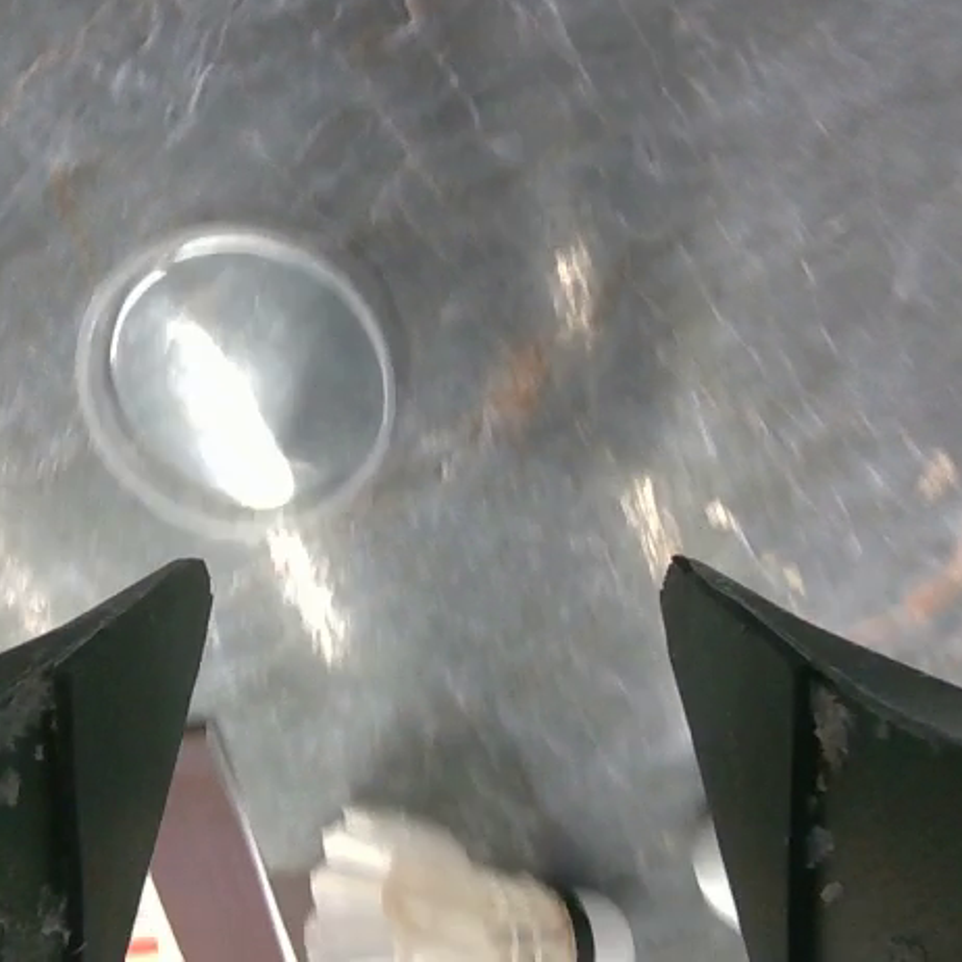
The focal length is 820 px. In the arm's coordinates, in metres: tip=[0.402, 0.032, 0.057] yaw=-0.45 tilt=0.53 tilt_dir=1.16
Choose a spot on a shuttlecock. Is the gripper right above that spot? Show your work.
Shuttlecock: at (400, 894)
Spot straight below the gripper: (441, 500)
Error right in the image: about -0.009 m
Error up in the image: about -0.089 m
Image right, in the arm's axes = (cos(yaw), sin(yaw)) = (cos(-0.45), sin(-0.45)) = (0.900, -0.435)
Image up, in the arm's axes = (-sin(yaw), cos(yaw)) = (0.435, 0.900)
Move = error right * image right + error up * image up = -0.009 * (0.900, -0.435) + (-0.089) * (0.435, 0.900) = (-0.047, -0.076) m
New position = tip + move = (0.402, 0.032) + (-0.047, -0.076) = (0.355, -0.044) m
Length of the move = sqrt((-0.047)^2 + (-0.076)^2) = 0.089 m
Lined up (within 0.02 m)? 0.089 >= 0.02, so no
